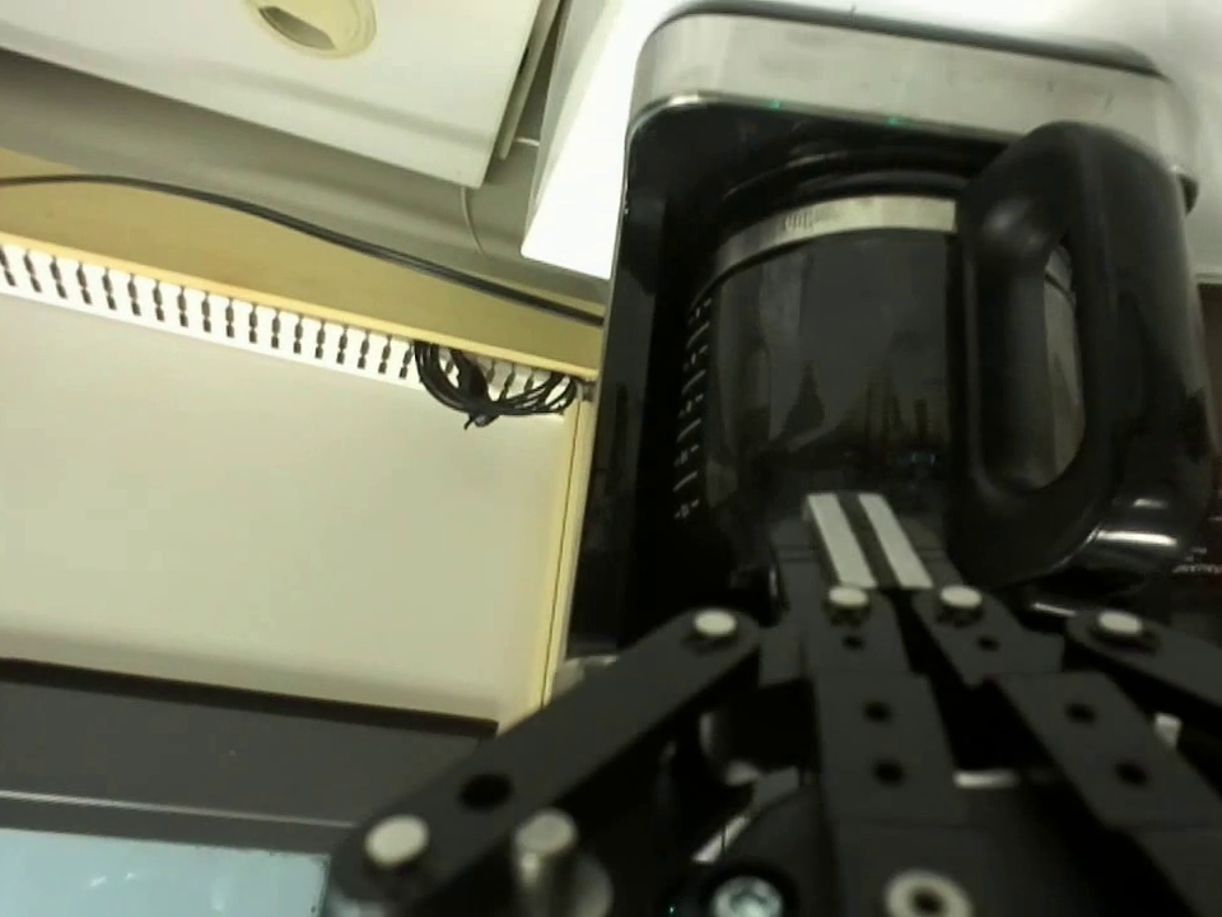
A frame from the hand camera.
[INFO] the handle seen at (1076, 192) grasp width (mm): 68
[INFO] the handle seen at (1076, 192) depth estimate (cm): 26
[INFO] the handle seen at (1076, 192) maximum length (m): 0.13
